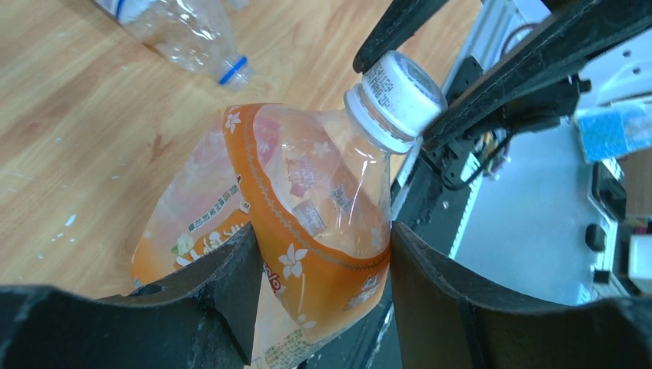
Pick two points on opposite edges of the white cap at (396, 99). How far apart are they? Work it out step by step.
True span: about 2.8 cm
Endpoints: (368, 131), (424, 70)
Apparent span = sqrt((424 - 368)^2 + (131 - 70)^2) = 83 px
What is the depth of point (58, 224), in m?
0.214
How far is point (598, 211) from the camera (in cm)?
68.6
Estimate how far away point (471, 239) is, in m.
0.446
